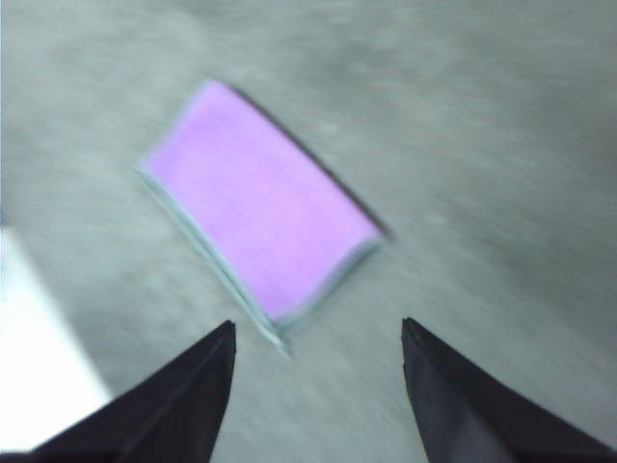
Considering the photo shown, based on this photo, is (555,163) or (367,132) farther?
(367,132)

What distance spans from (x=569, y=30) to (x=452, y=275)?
0.20 m

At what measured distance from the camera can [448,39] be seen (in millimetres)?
358

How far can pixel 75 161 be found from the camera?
0.47 meters

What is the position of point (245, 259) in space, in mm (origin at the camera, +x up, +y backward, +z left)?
(-25, -364, 60)

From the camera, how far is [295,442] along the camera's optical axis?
1.050 ft

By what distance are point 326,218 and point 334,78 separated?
134mm

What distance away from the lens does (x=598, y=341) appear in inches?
10.79

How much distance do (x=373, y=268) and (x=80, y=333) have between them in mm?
285

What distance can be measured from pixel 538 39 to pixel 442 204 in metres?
0.15

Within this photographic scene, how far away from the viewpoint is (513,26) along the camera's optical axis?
343 mm

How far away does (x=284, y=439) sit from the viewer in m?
0.32

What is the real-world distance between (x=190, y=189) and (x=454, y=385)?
1.155 feet

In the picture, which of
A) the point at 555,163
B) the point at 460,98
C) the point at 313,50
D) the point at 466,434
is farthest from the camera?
the point at 313,50

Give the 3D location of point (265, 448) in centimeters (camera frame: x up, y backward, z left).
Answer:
(-16.2, -32.6, 3.8)

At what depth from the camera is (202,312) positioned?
37.5cm

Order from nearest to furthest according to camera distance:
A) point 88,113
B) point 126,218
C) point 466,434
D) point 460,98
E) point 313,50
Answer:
point 466,434 < point 460,98 < point 313,50 < point 126,218 < point 88,113

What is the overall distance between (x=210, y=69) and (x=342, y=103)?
0.15m

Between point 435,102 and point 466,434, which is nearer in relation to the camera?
point 466,434

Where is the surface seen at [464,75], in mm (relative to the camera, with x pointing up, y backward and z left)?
(122, -346, -116)

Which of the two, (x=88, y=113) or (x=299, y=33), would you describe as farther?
(x=88, y=113)

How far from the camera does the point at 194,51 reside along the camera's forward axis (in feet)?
1.49

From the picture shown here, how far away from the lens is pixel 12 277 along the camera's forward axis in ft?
1.51
